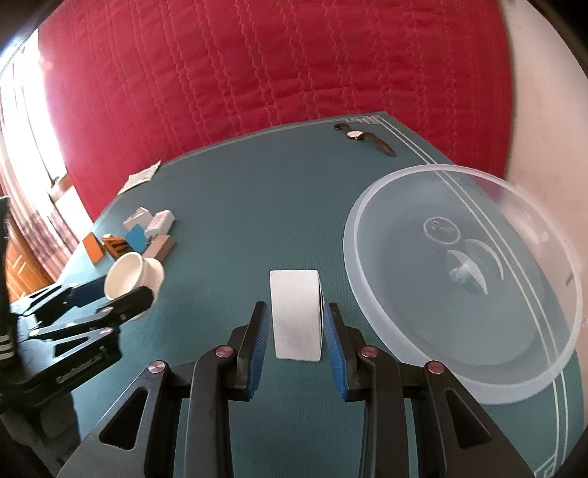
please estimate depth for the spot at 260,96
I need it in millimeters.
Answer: Close to 467 mm.
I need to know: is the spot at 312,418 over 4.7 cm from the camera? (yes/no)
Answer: yes
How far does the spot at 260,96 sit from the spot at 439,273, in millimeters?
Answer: roughly 546 mm
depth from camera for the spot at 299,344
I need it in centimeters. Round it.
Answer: Its depth is about 13 cm.
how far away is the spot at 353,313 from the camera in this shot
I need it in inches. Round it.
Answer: Maybe 6 in.
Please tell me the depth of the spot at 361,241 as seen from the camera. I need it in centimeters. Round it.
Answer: That's 15 cm.
